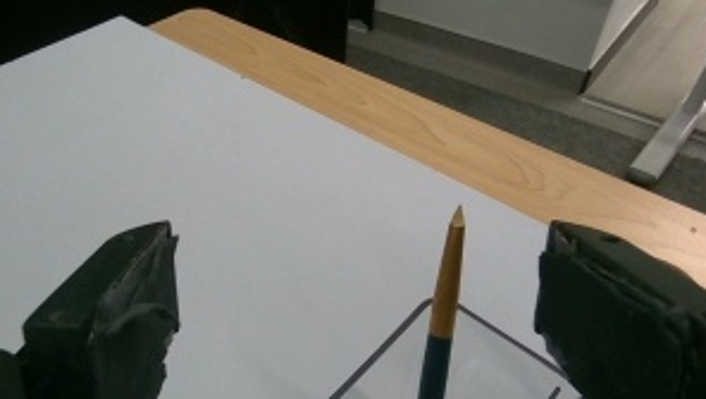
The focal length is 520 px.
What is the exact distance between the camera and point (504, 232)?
0.325 meters

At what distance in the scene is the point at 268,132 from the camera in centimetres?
39.6

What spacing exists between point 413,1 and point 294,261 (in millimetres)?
1673

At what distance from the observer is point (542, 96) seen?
1.627 meters

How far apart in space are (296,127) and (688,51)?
1.859 m

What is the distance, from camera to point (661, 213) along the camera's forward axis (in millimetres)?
367

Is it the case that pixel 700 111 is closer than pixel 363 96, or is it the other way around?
pixel 363 96

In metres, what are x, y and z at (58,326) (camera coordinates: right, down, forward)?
(-0.036, 0.015, 0.060)

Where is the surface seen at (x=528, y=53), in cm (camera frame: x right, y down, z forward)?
(52.6, -43.9, 165.1)

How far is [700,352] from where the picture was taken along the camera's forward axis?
68 mm

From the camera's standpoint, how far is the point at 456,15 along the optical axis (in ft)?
5.706

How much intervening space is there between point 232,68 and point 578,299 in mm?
471

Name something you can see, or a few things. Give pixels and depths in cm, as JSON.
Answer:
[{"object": "teal pencil", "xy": [437, 364], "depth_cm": 15.6}]

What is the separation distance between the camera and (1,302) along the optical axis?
275 mm

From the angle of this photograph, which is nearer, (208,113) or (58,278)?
(58,278)

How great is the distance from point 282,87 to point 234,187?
166 mm

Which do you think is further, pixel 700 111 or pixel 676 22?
pixel 676 22

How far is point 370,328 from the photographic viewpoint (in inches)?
10.71
